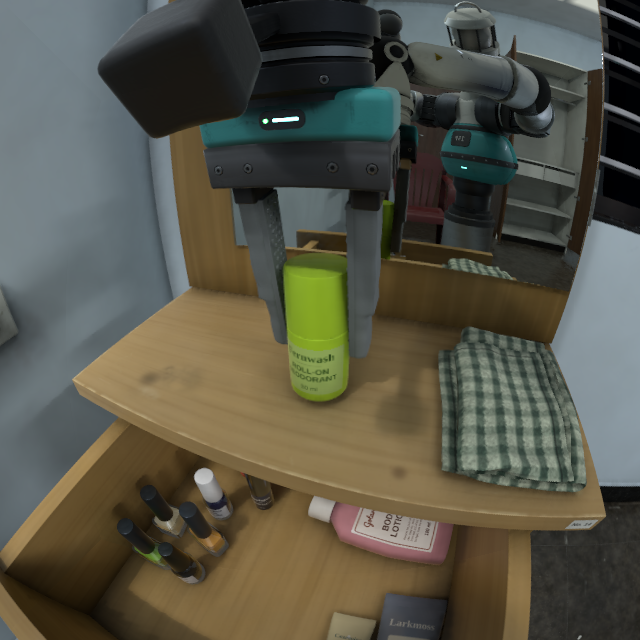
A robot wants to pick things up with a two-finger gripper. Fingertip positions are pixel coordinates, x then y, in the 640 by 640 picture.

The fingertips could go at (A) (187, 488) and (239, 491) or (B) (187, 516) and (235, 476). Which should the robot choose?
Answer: A

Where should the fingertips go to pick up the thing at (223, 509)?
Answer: [[187, 490], [238, 497]]

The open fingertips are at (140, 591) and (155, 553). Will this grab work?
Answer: No

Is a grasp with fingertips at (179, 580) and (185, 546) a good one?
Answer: Yes

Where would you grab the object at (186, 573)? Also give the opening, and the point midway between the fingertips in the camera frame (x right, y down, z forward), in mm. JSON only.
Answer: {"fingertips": [[167, 579], [196, 547]], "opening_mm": 41, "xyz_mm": [-115, 203, 199]}

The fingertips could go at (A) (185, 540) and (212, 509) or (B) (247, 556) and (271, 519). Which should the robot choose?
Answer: A

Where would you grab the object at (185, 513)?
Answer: [[187, 542], [216, 512]]

